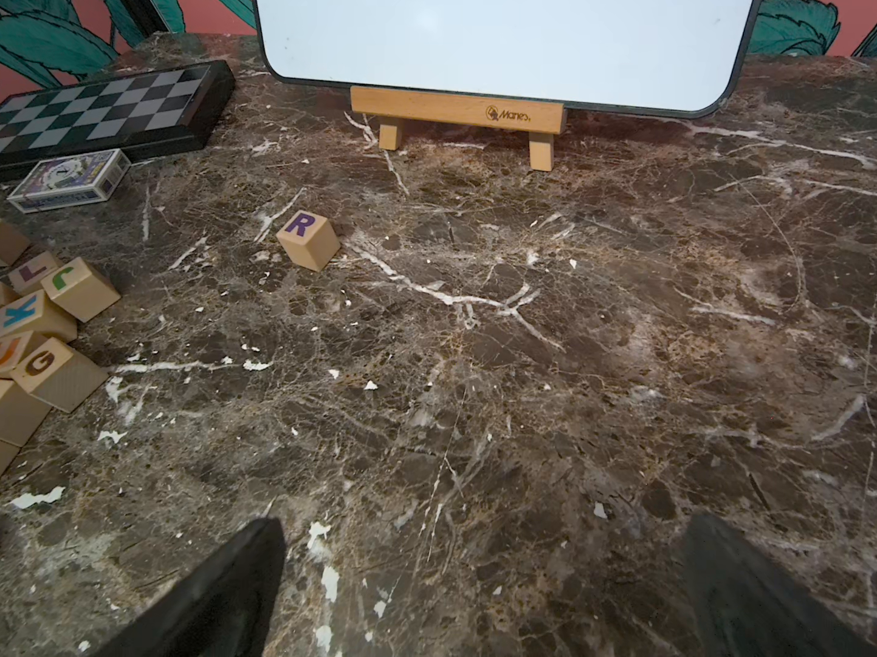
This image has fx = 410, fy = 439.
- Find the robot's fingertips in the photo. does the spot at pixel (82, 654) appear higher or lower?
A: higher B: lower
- B
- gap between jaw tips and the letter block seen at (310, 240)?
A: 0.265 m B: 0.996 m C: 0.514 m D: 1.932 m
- A
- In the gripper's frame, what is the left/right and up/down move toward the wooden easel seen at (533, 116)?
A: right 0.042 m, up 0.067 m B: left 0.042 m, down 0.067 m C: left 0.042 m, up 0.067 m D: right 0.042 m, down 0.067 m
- A
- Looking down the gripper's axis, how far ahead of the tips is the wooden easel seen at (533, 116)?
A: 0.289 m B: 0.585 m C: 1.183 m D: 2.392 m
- A
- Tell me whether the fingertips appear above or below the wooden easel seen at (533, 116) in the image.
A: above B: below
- B
